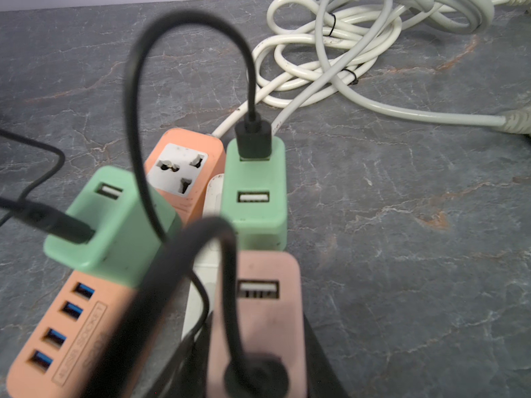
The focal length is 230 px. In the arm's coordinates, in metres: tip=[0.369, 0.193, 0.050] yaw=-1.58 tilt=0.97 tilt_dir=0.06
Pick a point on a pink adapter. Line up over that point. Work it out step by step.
Pink adapter: pixel (280, 333)
Going straight down, the gripper lands at: (261, 327)
Gap right in the picture ≈ 0.011 m
Gap up in the picture ≈ -0.002 m
Picture right, in the arm's axes = (cos(yaw), sin(yaw)) = (cos(-1.58), sin(-1.58)) = (-0.009, -1.000)
Picture up, in the arm's axes = (-sin(yaw), cos(yaw)) = (1.000, -0.009)
Move = gap right × picture right + gap up × picture up = 0.011 × (-0.009, -1.000) + (-0.002) × (1.000, -0.009) = (-0.002, -0.011) m
Target = tip + move = (0.369, 0.193) + (-0.002, -0.011) = (0.367, 0.182) m
Length of the move = √((-0.002)² + (-0.011)²) = 0.011 m
Lined up before moving (within 0.02 m)? 0.011 < 0.02, so yes
